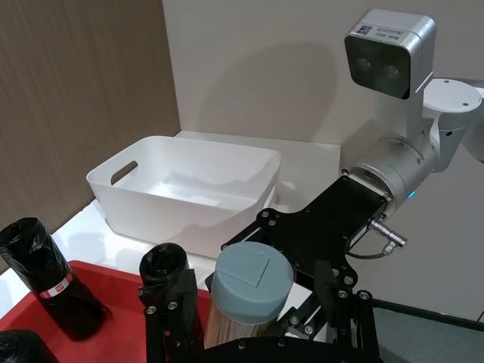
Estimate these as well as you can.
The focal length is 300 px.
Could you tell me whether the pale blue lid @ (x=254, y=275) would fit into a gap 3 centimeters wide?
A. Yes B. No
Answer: B
